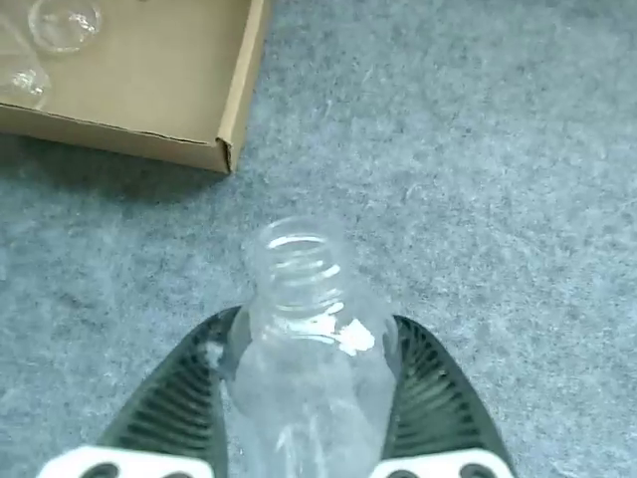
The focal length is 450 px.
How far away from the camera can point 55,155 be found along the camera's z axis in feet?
0.73

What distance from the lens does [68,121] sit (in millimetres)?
191

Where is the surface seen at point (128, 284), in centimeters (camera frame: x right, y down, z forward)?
(-9.6, 2.1, 21.5)

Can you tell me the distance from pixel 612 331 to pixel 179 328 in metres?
0.22

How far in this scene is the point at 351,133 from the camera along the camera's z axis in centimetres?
24.4

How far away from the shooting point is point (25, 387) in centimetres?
20.1

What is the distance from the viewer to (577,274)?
24.1cm

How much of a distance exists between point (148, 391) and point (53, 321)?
15.1 centimetres

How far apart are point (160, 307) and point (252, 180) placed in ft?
0.25

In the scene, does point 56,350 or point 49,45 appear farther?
point 49,45

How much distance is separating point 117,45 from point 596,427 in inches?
12.46

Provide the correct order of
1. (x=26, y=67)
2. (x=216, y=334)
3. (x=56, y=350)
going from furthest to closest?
(x=26, y=67)
(x=56, y=350)
(x=216, y=334)

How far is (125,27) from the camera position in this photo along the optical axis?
24.1 centimetres

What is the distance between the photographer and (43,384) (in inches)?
7.94

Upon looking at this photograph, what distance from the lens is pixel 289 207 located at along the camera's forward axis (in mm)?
232

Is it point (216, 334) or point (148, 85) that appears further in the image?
point (148, 85)

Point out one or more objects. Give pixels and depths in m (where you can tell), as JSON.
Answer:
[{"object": "clear bottle", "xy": [304, 339]}, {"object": "box", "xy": [234, 90], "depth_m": 0.197}]

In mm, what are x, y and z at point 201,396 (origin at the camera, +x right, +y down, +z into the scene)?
(-27, 33, 94)
